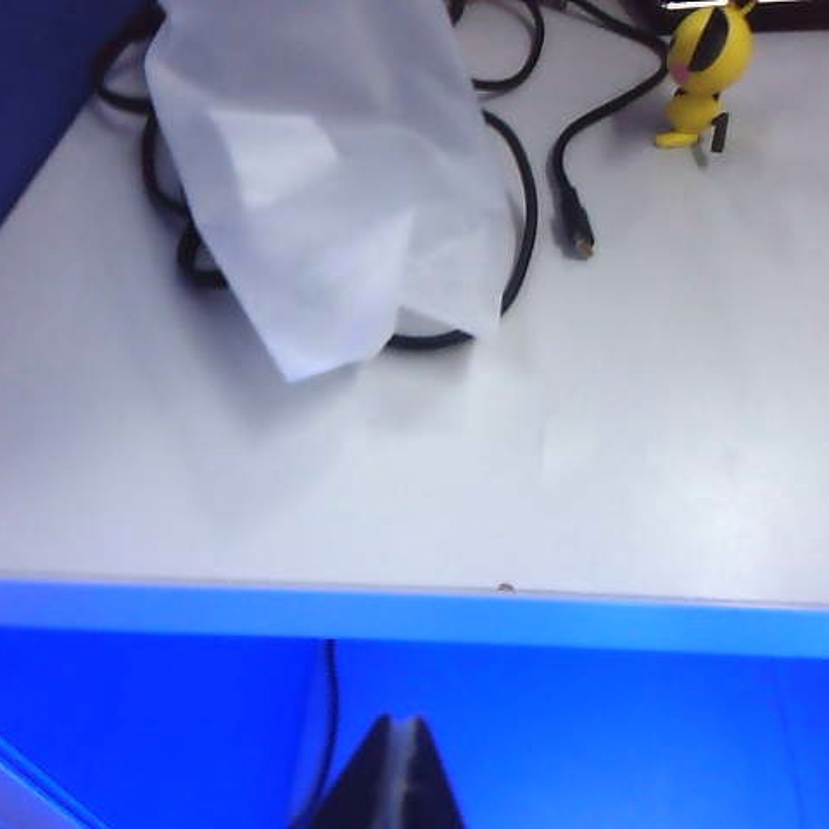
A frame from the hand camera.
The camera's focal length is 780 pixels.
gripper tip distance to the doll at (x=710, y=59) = 26.2 centimetres
